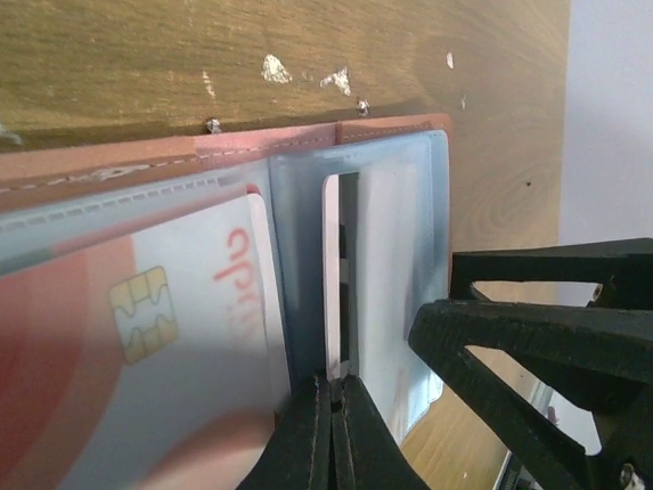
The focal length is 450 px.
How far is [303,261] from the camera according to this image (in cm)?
9.3

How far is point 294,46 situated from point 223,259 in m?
0.051

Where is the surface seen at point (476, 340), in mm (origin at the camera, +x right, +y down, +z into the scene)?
(40, 25, 118)

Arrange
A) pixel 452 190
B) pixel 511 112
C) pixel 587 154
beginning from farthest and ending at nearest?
pixel 587 154 → pixel 511 112 → pixel 452 190

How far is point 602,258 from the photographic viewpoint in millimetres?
148

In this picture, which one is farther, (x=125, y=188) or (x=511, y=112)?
(x=511, y=112)

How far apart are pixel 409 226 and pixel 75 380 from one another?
0.094 m

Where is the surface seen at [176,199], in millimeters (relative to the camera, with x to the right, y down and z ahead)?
(-22, -7, 67)

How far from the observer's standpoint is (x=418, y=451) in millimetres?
178

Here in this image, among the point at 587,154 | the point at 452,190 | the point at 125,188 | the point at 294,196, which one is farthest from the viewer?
the point at 587,154

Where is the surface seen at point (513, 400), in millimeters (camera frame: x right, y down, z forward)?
(51, 42, 120)

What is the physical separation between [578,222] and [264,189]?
1.682ft

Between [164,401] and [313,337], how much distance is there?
0.124 ft

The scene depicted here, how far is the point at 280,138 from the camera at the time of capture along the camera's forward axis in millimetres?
92

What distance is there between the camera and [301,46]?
0.318 feet

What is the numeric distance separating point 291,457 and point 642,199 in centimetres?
53.1

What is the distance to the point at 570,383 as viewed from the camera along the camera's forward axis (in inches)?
6.13

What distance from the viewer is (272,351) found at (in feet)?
0.270

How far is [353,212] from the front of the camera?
100mm

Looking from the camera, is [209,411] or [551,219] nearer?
[209,411]

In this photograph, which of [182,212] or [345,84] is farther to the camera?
[345,84]

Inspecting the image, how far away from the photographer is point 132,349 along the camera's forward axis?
0.194 feet
